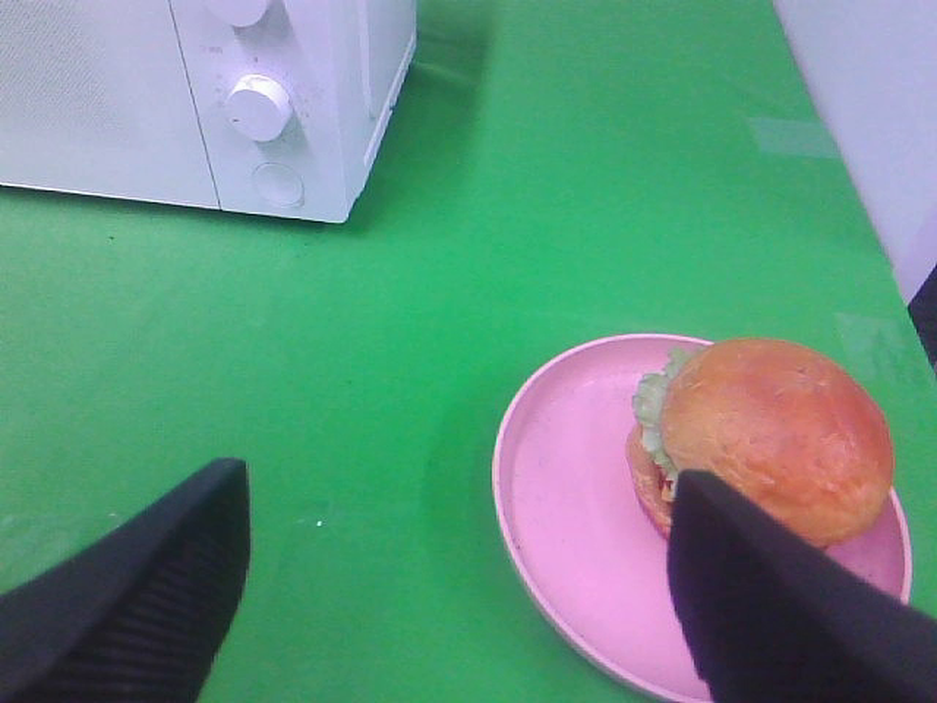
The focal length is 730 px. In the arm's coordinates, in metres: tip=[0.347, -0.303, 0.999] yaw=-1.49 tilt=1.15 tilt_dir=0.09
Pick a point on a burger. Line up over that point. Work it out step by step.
Burger: pixel (769, 431)
Where the gripper would land: below the picture
Offset right in the picture ≈ 0.131 m
Offset up in the picture ≈ 0.125 m
Picture right, in the arm's axes = (cos(yaw), sin(yaw)) = (cos(-1.49), sin(-1.49)) = (0.081, -0.997)
Picture up, in the arm's axes = (-sin(yaw), cos(yaw)) = (0.997, 0.081)
Move = offset right * picture right + offset up * picture up = 0.131 * (0.081, -0.997) + 0.125 * (0.997, 0.081) = (0.135, -0.120) m
New position = tip + move = (0.347, -0.303) + (0.135, -0.120) = (0.482, -0.423) m
Distance to move = sqrt(0.135^2 + (-0.120)^2) = 0.181 m
Lined up before moving (within 0.02 m)? 0.181 >= 0.02, so no
